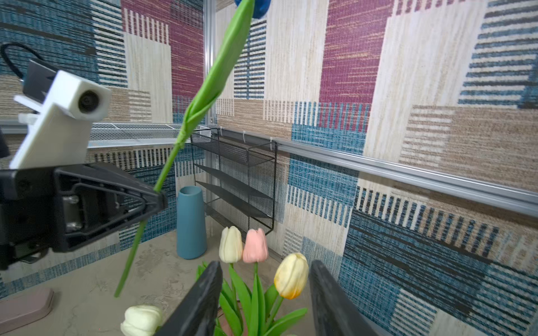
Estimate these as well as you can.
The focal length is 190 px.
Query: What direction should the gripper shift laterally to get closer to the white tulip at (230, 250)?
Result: left
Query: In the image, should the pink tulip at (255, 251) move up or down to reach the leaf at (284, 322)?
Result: down
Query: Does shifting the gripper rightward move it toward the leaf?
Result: Yes.
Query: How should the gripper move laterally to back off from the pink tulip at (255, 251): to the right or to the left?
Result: right
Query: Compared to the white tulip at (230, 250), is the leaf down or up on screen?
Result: down
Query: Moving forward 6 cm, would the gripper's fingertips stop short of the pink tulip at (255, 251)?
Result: Yes.
